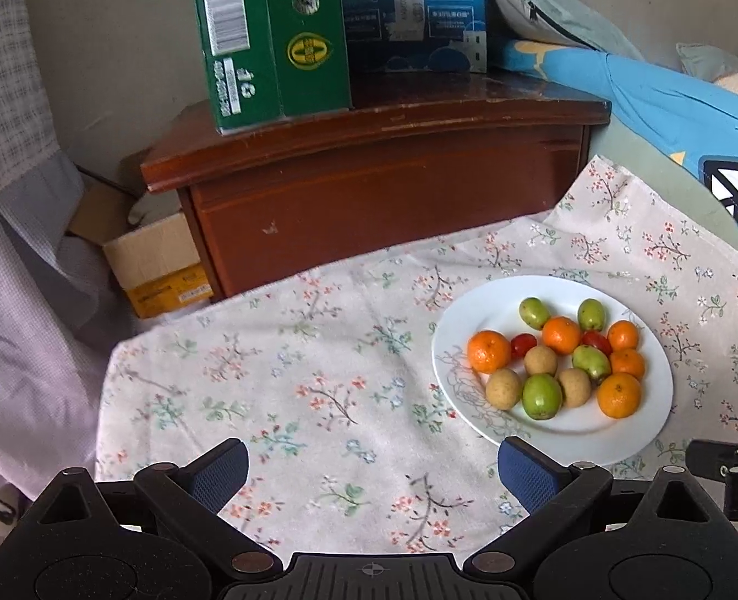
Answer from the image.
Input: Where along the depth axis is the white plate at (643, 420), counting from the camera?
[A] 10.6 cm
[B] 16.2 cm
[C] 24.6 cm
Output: [C] 24.6 cm
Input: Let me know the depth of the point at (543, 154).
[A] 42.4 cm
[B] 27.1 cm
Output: [A] 42.4 cm
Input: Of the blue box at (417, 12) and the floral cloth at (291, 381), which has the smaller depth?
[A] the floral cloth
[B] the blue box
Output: [A] the floral cloth
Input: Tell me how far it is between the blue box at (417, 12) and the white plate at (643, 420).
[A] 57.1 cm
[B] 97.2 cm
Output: [A] 57.1 cm
